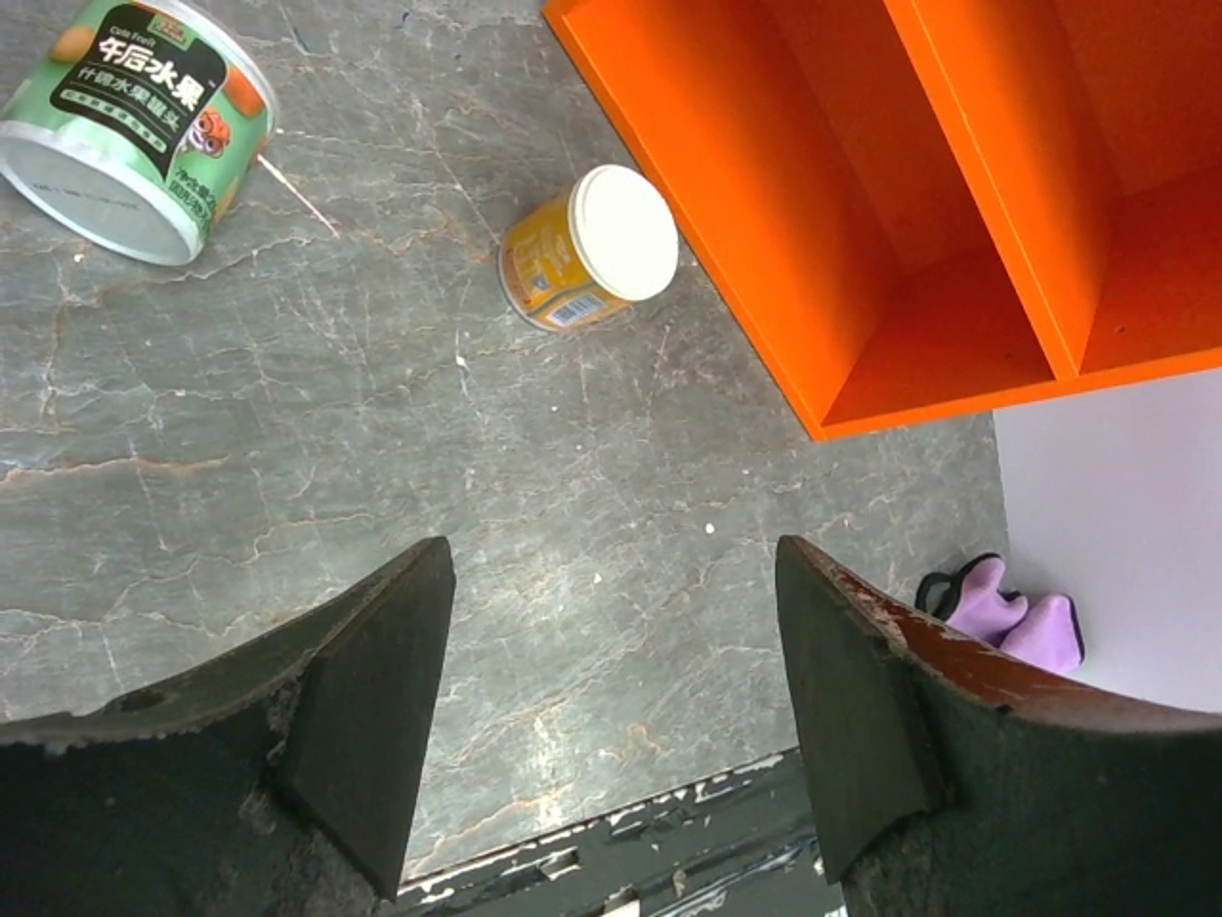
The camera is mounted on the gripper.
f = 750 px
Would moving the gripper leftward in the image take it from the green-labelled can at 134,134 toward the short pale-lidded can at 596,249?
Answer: no
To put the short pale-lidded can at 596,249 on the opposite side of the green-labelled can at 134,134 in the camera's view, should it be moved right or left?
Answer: left
